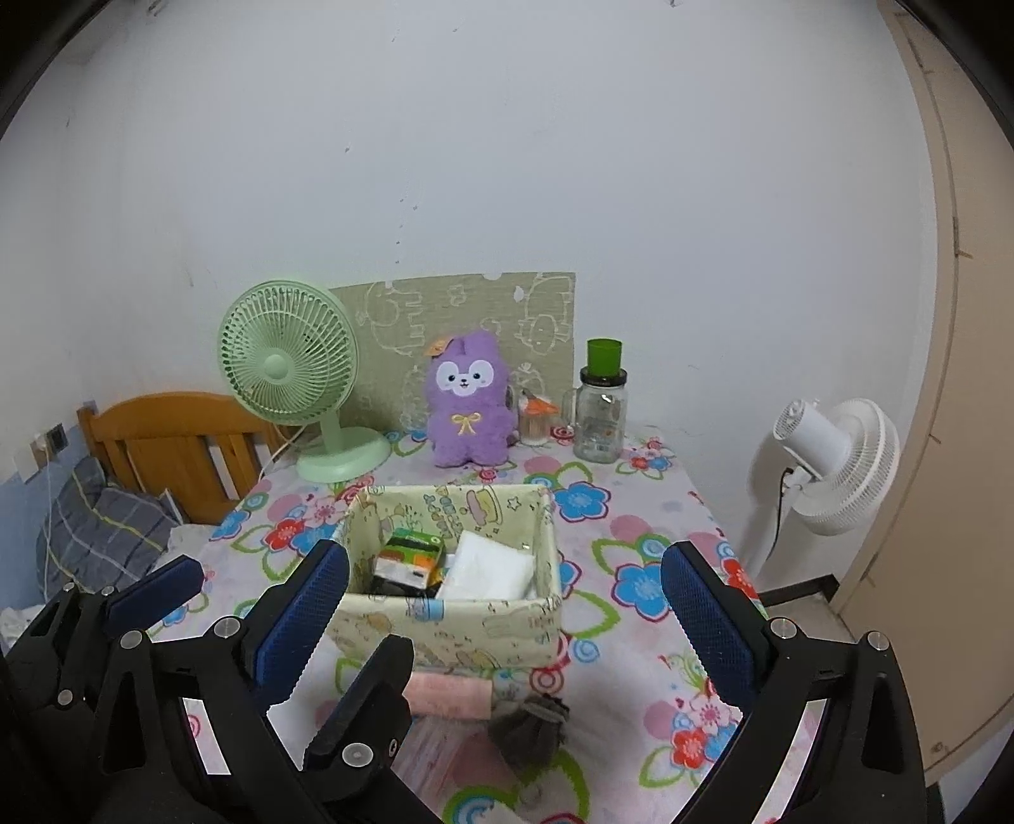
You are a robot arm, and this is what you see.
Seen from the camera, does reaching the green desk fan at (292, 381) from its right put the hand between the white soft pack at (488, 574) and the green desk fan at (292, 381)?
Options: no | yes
yes
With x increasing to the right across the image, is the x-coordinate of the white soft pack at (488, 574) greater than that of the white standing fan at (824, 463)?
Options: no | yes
no
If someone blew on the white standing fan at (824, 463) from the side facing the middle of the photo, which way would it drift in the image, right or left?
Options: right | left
right
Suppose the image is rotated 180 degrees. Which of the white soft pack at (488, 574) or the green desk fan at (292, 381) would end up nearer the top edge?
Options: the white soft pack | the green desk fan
the white soft pack
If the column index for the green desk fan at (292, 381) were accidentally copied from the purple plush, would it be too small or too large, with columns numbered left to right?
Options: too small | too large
too large
